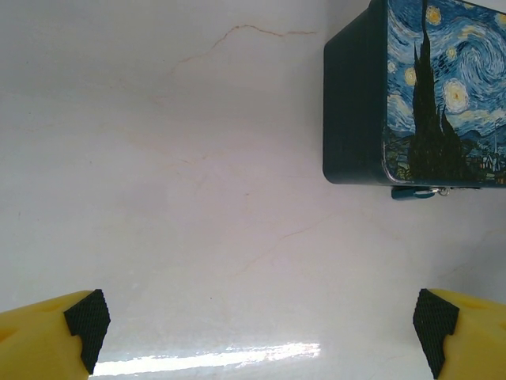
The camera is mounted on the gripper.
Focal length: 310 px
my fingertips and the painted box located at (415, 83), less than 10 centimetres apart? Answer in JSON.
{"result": false}
